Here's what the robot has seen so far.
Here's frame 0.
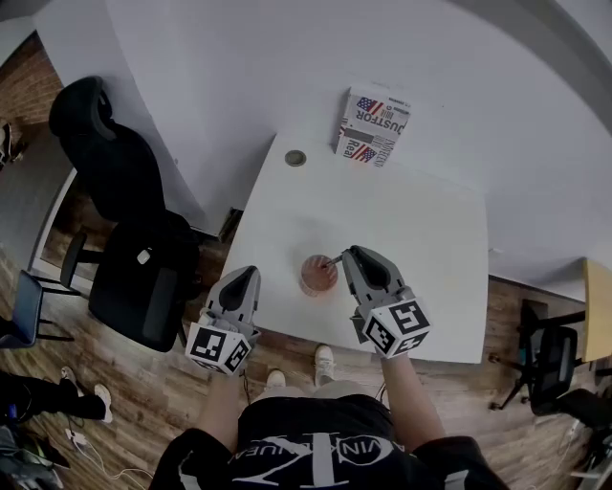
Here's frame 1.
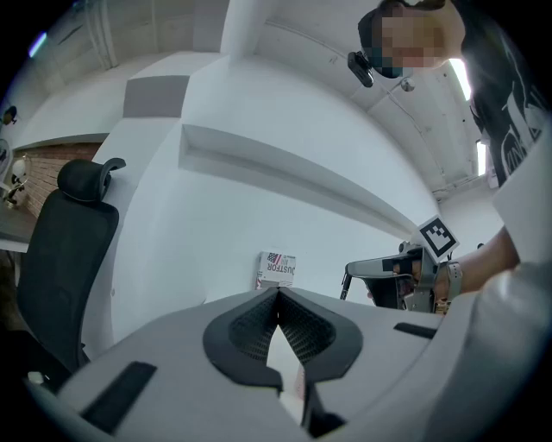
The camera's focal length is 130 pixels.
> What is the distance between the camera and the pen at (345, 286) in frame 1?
around 9.0 inches
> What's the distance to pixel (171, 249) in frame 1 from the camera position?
around 18.6 inches
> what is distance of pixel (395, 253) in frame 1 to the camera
around 39.7 inches
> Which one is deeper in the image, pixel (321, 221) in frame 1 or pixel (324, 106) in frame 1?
pixel (324, 106) in frame 1
